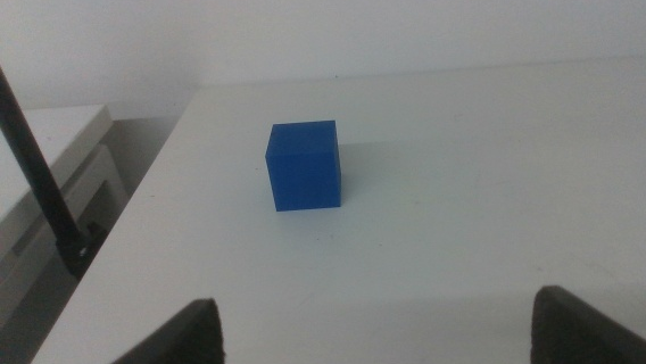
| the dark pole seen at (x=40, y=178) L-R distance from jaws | Left 25 cm |
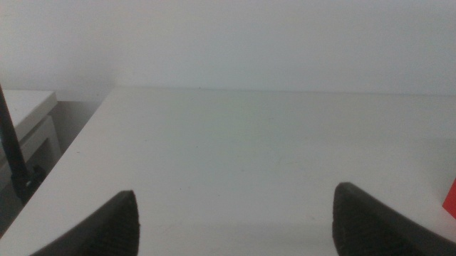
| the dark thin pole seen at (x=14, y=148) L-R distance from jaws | Left 26 cm |
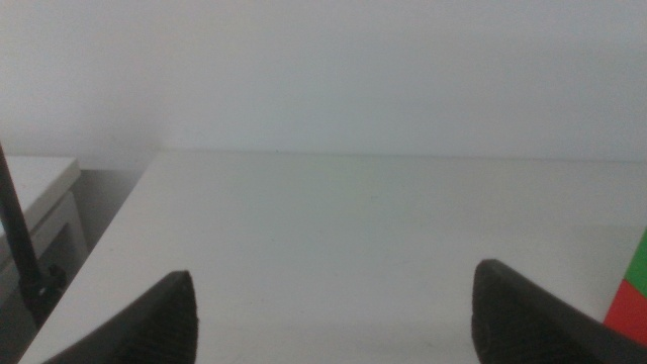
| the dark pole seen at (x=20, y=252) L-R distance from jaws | Left 27 cm |
